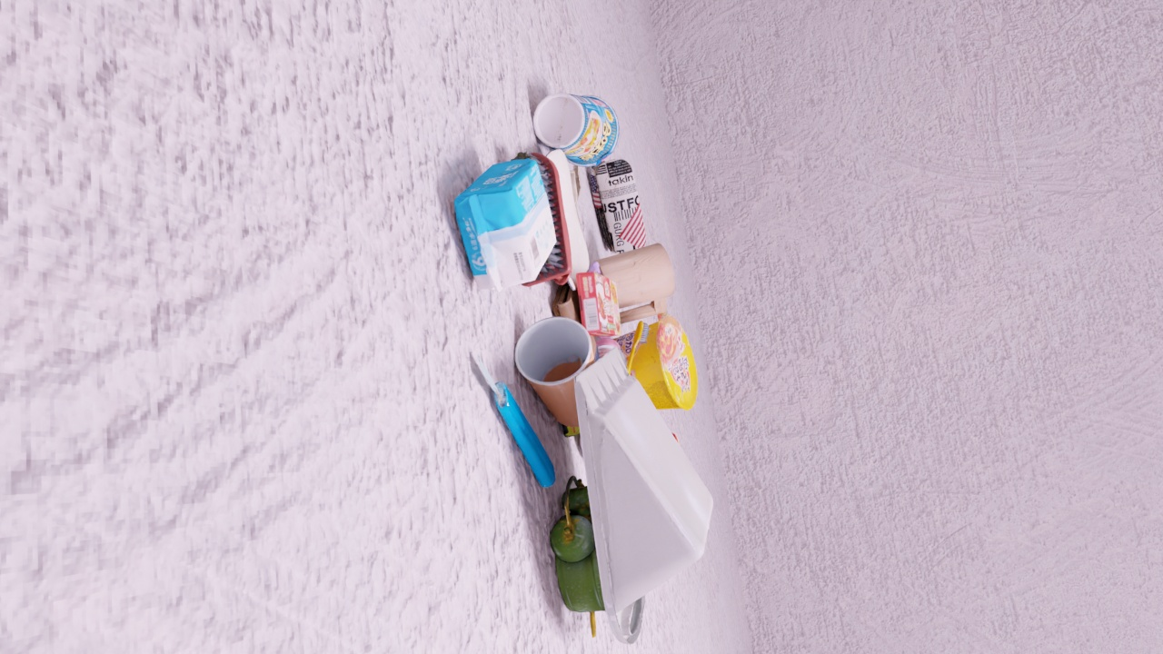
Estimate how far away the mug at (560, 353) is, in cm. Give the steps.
Opposite edges: (561, 316), (561, 425)
Real size across the line of sight ≈ 11.4 cm
Apparent size = 425 - 316 = 109 px
Focal length ≈ 830 px
Distance from the camera = focal length · real size / apparent size = 830 · 11.4 / 109 = 86.8 cm
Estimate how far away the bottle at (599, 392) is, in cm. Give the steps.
Opposite edges: (623, 352), (579, 446)
Real size across the line of sight ≈ 13.5 cm
Apparent size = √((623 - 579)² + (446 - 352)²) = 104 px
Distance from the camera = focal length · real size / apparent size = 830 · 13.5 / 104 = 107.7 cm
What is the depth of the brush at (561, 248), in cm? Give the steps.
Opposite edges: (538, 153), (548, 280)
Real size across the line of sight ≈ 13.8 cm
Apparent size = √((548 - 538)² + (280 - 153)²) = 127 px
Distance from the camera = focal length · real size / apparent size = 830 · 13.8 / 127 = 90.2 cm
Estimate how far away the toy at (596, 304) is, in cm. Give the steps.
Opposite edges: (596, 261), (608, 337)
Real size across the line of sight ≈ 11.0 cm
Apparent size = √((608 - 596)² + (337 - 261)²) = 77 px
Distance from the camera = focal length · real size / apparent size = 830 · 11.0 / 77 = 118.6 cm
